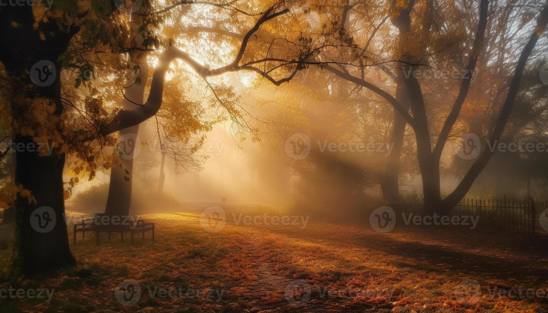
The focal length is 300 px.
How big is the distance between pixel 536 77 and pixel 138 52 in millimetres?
29288

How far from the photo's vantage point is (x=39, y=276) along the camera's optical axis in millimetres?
6008

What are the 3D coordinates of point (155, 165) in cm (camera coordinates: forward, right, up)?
(3753, -1481, -114)

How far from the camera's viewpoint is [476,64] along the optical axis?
22.7 m

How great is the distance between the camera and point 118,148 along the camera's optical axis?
19.0 ft

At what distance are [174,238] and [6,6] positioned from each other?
28.0 ft

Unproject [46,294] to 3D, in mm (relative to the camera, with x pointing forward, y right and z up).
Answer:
(5176, -3935, -2387)

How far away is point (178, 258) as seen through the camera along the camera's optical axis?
840cm

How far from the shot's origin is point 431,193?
622 inches

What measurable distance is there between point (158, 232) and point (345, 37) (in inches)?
421

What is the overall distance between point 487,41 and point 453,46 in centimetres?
663

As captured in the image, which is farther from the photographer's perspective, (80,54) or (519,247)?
(519,247)

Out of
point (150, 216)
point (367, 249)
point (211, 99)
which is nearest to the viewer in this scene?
point (367, 249)

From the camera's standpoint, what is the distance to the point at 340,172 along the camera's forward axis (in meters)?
19.8

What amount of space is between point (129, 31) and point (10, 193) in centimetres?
489

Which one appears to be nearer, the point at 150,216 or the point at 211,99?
the point at 211,99

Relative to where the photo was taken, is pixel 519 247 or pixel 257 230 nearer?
pixel 519 247

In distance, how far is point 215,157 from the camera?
55.6 meters

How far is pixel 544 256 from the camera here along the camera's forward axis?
913 cm

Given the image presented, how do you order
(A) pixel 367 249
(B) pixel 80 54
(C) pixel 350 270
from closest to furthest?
(B) pixel 80 54, (C) pixel 350 270, (A) pixel 367 249

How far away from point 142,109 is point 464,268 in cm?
926

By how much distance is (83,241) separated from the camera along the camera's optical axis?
11.0 meters

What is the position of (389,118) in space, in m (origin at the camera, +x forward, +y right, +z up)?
(25.20, 9.75, 3.21)
